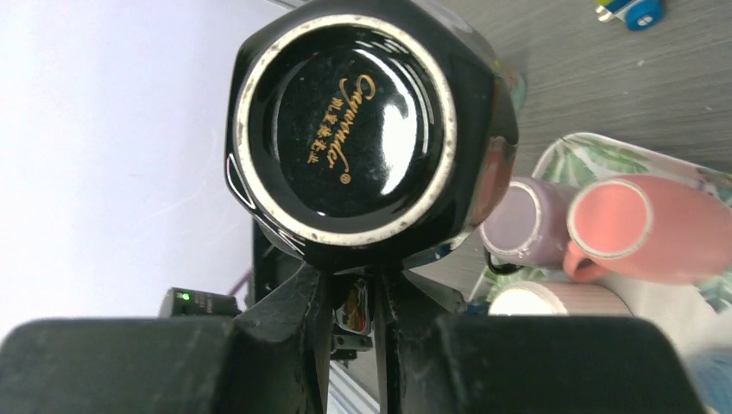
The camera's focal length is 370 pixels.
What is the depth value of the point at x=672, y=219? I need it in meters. about 0.240 meters
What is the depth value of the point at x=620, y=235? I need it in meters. about 0.250 meters
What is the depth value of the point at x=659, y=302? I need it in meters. about 0.310 meters
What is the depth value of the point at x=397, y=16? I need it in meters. about 0.083 meters
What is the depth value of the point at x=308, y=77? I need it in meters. about 0.092 meters
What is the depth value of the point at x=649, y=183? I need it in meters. about 0.251 meters
